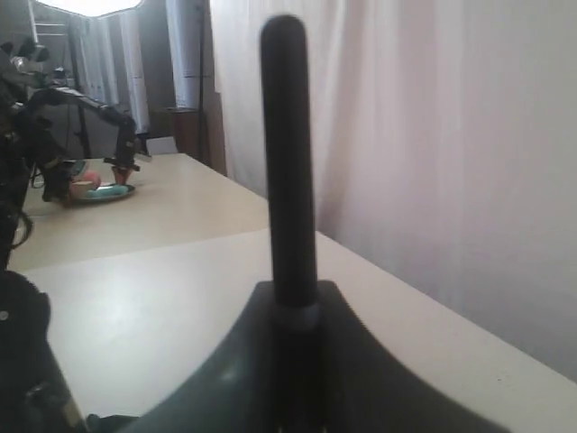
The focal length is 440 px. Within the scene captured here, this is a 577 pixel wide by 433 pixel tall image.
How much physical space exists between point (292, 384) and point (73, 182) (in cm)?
149.8

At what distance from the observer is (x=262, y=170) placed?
5.624 ft

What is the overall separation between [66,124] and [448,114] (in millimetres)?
2463

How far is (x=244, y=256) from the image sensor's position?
0.976 meters

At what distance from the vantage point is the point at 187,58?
11.510ft

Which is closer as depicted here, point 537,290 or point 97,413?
point 97,413

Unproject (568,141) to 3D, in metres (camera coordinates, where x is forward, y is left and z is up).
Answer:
(0.621, -0.389, 0.078)

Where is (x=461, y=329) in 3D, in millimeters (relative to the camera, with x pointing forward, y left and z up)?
(669, -259, -197)

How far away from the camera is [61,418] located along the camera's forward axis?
283 mm

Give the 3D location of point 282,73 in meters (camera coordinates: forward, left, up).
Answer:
(0.083, 0.001, 0.023)

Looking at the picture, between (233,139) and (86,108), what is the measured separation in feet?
2.041

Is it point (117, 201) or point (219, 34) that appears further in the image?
point (219, 34)

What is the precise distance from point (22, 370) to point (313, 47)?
1106mm

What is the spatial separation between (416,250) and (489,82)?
0.382m

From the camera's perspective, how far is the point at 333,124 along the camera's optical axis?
1190mm

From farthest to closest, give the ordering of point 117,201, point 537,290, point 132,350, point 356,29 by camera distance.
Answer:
point 117,201, point 356,29, point 537,290, point 132,350

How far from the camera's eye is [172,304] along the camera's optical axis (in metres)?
0.764

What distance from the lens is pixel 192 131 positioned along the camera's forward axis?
10.179 feet

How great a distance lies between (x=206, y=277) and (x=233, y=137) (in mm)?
1215

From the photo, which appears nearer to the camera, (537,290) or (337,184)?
(537,290)

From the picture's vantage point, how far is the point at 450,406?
2.57 inches

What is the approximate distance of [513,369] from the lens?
0.578 meters

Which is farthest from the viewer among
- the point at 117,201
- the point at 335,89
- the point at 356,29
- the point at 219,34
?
the point at 219,34
